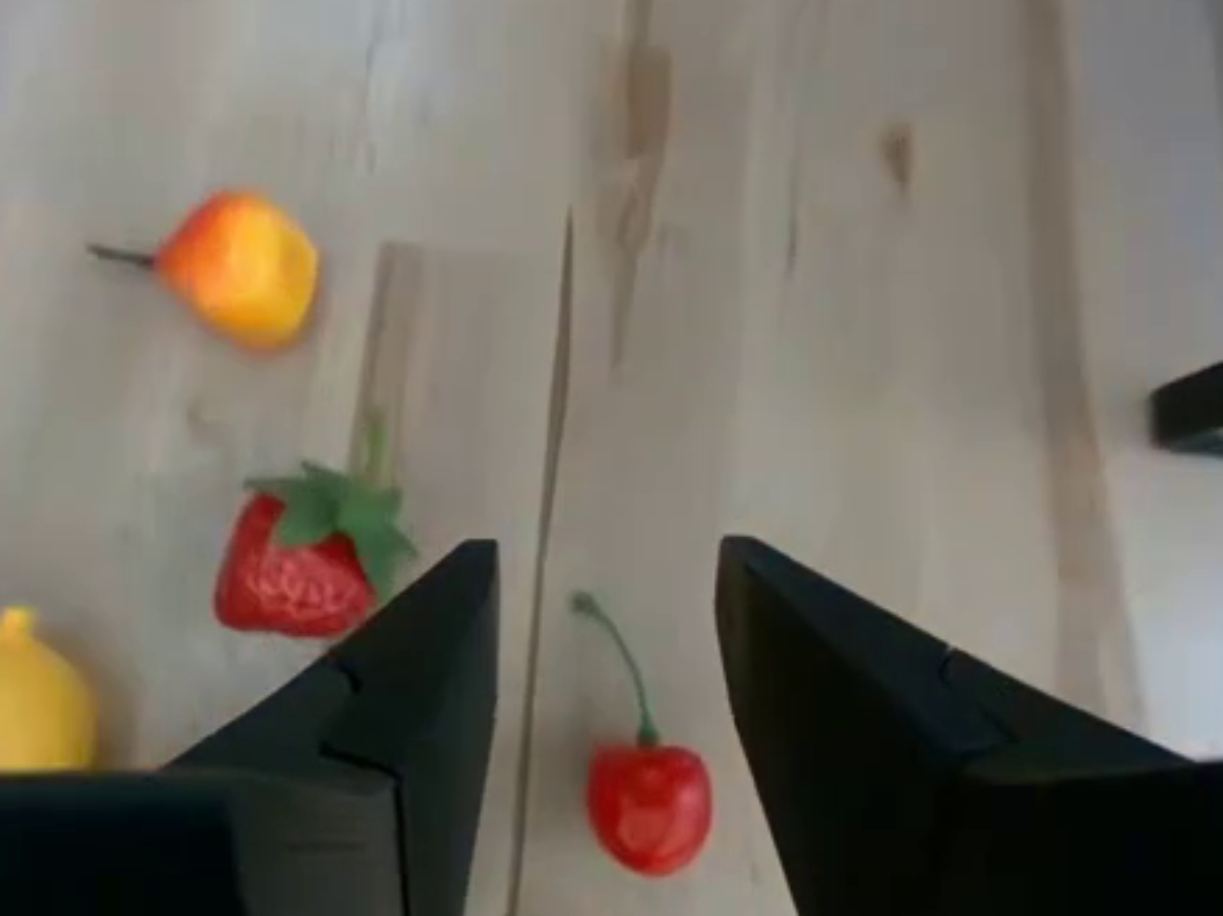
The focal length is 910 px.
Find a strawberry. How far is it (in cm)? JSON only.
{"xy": [316, 548], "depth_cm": 16.6}
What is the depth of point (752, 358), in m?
0.213
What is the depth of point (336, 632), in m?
0.174
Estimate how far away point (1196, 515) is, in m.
0.214
